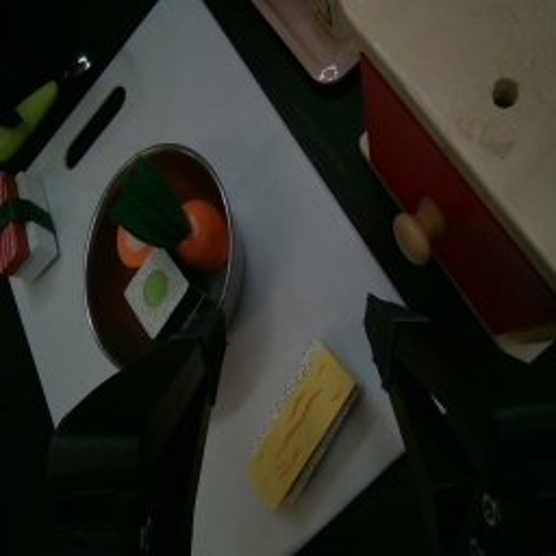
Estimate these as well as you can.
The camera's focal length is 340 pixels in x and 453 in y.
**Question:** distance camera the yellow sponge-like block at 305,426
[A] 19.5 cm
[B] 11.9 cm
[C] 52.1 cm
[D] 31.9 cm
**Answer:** [A]

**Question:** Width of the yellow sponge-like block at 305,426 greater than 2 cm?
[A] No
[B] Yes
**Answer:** [B]

